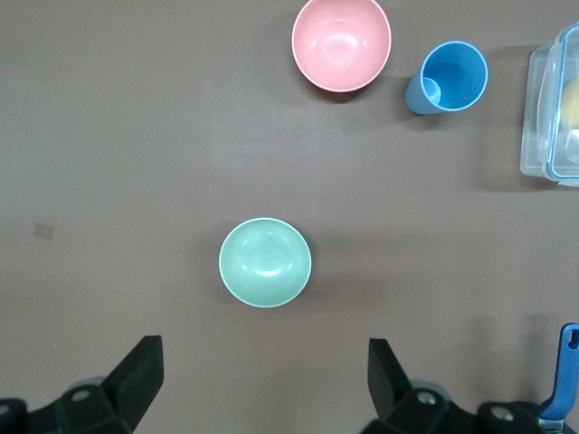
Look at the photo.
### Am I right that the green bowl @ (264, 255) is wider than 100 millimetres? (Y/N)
Y

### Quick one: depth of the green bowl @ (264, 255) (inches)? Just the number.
22.0

